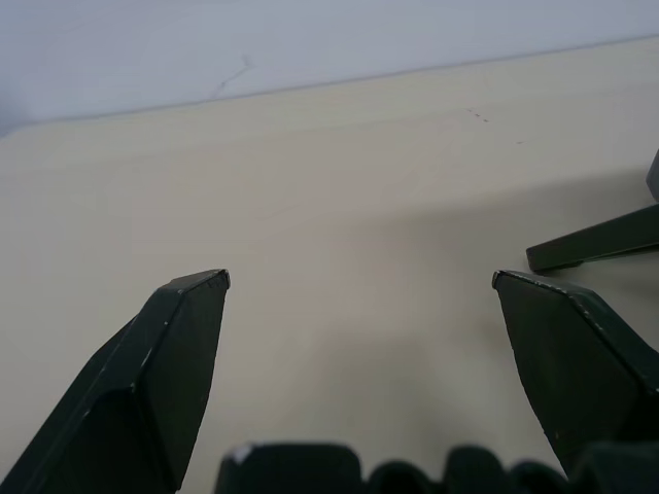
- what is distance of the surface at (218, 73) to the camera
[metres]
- 0.419 m
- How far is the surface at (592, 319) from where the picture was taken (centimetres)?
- 6.9 cm
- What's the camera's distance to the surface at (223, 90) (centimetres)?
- 43.1 cm
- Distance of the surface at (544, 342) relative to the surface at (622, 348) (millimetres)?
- 18 mm
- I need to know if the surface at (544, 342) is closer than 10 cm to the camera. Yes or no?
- Yes
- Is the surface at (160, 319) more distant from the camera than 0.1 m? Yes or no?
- No
